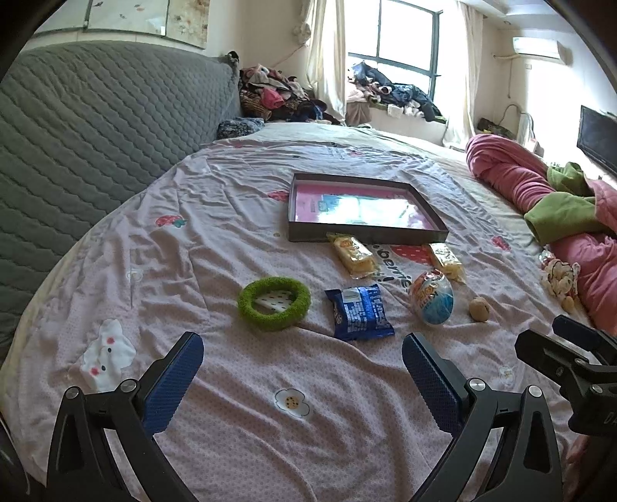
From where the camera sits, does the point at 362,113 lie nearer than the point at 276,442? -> nope
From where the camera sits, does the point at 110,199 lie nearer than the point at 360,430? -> nope
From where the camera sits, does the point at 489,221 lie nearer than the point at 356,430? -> nope
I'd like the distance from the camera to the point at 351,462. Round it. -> 14 cm
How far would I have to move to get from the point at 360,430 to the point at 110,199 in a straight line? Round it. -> 72 cm
